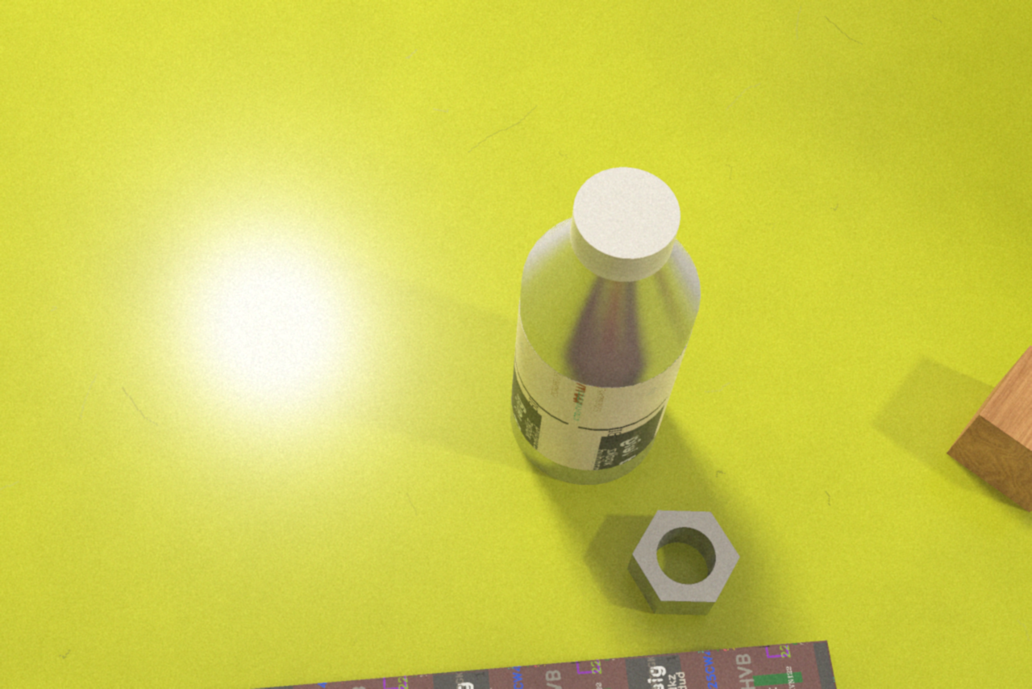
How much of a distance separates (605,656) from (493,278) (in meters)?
0.153

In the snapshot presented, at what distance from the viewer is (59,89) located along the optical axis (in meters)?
0.559

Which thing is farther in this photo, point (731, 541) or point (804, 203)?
point (804, 203)

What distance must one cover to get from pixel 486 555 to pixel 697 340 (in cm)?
11.8

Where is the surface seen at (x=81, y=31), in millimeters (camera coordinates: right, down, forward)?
(-185, -133, 573)

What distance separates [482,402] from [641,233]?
0.148 metres

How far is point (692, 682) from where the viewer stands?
42.2 centimetres

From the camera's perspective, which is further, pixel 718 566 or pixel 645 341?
pixel 718 566

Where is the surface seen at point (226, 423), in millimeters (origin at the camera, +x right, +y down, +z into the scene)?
(-106, 29, 495)

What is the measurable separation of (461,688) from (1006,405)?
8.42 inches

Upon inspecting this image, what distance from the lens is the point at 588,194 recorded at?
0.378 meters

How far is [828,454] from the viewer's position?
19.64 inches

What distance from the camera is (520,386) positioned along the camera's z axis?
1.494 ft

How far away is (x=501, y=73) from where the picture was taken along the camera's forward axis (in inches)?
22.52

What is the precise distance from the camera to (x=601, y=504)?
48.6 cm

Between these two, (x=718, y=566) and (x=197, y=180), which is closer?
(x=718, y=566)

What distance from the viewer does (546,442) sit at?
46.7 centimetres

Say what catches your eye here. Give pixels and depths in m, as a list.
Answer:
- nut (692,535): 0.471 m
